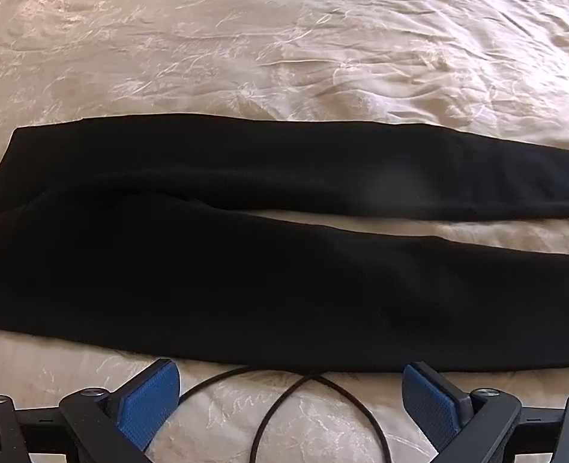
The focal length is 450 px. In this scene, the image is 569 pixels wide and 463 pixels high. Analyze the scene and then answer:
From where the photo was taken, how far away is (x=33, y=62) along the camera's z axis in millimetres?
615

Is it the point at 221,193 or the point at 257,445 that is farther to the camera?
the point at 221,193

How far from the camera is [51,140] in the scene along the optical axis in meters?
0.471

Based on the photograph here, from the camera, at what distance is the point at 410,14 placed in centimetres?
58.8

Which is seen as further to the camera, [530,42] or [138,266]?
[530,42]

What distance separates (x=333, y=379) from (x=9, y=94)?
616 millimetres

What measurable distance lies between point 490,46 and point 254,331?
499 millimetres

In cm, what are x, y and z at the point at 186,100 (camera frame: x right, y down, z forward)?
(-11.2, -15.2, 49.1)

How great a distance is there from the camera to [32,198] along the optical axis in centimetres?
41.2

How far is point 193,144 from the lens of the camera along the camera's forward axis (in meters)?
0.436

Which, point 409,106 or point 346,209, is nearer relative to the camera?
point 346,209

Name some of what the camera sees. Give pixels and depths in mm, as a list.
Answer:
- bedspread (296, 14): 608 mm

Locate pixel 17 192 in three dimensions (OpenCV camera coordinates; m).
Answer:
(-0.292, -0.048, 0.426)

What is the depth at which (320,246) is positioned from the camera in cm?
34.5

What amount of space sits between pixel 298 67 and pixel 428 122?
174 mm

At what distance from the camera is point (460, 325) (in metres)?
0.299

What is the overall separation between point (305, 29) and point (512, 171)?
13.66 inches

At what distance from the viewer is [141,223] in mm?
372
